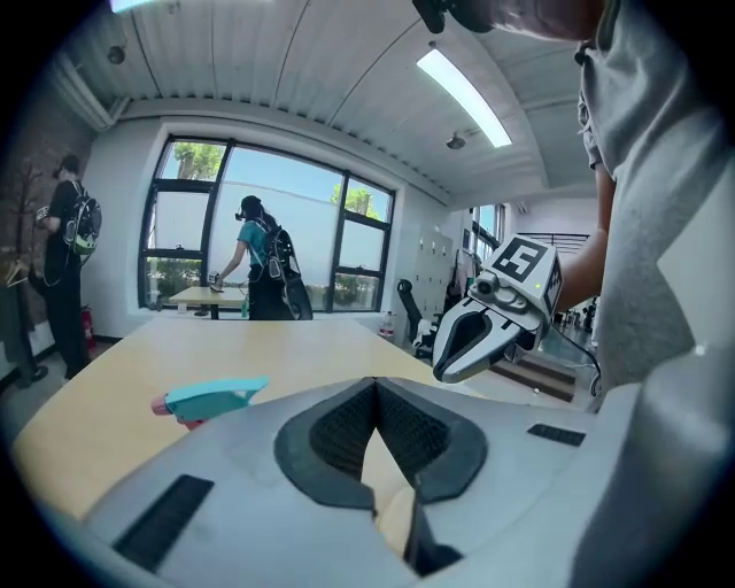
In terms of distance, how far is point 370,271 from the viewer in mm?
2842

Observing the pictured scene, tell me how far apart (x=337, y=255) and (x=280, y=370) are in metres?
2.23

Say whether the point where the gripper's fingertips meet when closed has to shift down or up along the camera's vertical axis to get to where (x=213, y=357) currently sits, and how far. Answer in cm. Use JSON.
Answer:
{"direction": "down", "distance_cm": 12.3}

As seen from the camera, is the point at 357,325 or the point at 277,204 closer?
the point at 357,325

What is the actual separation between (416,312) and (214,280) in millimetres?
2121

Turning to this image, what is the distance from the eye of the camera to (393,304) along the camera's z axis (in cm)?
276.1

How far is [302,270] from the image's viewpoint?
231.0 centimetres

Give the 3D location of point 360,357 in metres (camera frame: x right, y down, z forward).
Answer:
(-0.034, 0.215, 0.549)

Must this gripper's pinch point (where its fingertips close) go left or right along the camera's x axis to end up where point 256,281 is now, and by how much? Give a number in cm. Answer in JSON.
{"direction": "left", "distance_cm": 94.5}

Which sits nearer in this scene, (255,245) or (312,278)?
(255,245)

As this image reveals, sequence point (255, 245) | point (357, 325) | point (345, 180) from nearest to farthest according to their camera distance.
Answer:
point (357, 325)
point (255, 245)
point (345, 180)

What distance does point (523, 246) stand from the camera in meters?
0.17

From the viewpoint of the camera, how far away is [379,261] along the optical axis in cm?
293.9

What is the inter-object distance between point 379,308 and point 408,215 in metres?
1.67

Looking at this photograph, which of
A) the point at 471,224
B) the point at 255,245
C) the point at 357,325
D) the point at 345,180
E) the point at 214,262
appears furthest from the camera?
the point at 471,224

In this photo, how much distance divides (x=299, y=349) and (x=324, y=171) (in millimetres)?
2605

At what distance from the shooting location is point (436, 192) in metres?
2.90

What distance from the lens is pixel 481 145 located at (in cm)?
156.0

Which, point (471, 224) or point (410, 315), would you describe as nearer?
point (410, 315)

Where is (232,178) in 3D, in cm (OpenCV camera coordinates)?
(-172.9, -143.1, 160.4)

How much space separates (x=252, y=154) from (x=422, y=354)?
3.46 meters

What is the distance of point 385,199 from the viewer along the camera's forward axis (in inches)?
110.15

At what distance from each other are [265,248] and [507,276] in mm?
1550

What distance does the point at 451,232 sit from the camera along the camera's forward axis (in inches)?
134.60

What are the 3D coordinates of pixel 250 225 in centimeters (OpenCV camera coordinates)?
(-97.9, -54.8, 120.9)

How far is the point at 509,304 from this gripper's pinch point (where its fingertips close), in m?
0.16

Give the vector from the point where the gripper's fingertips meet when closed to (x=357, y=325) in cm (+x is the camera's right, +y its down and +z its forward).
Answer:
(-7.4, 12.0, 78.1)
